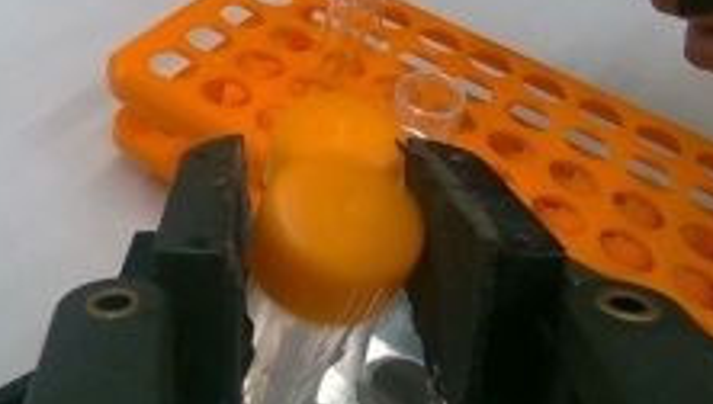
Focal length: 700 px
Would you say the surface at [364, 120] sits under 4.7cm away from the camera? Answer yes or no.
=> no
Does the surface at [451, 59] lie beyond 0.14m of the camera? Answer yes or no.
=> yes
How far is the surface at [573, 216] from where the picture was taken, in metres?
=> 0.236m
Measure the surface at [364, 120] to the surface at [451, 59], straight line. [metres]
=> 0.188m
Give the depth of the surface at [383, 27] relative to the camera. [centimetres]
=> 28.4cm
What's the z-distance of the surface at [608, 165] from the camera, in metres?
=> 0.256m
